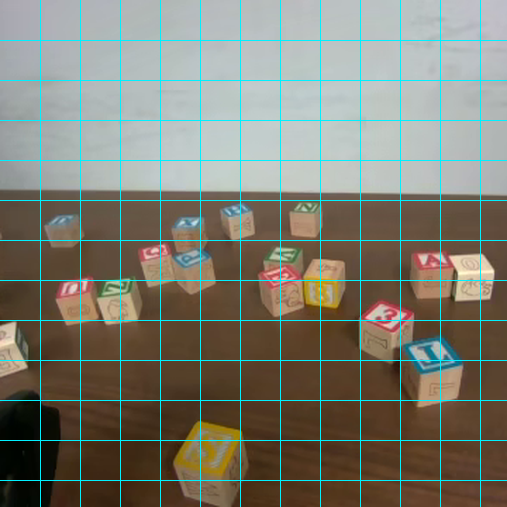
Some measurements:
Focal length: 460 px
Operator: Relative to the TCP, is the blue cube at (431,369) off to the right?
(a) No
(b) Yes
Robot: b
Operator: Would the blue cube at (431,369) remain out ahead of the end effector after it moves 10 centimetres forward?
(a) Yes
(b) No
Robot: a
